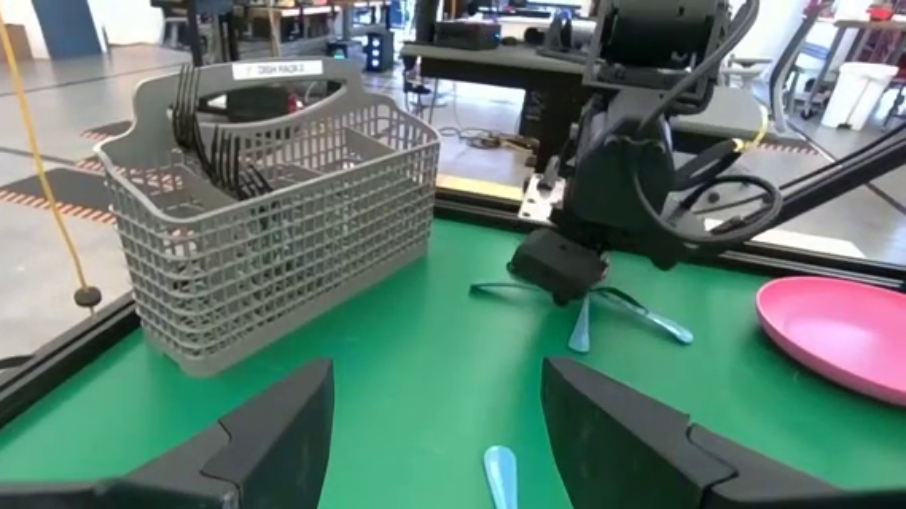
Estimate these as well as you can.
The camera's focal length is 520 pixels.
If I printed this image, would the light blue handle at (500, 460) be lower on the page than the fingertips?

Yes.

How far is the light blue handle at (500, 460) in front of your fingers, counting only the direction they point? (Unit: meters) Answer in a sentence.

Looking down the gripper's axis, the fingertips are behind the light blue handle at (500, 460) by 0.184m.

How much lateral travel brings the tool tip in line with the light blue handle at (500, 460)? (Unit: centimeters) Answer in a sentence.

Measured left/right from the fingertips, the light blue handle at (500, 460) sits 5.5cm to the right.

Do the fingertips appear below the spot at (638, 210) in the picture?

Yes.

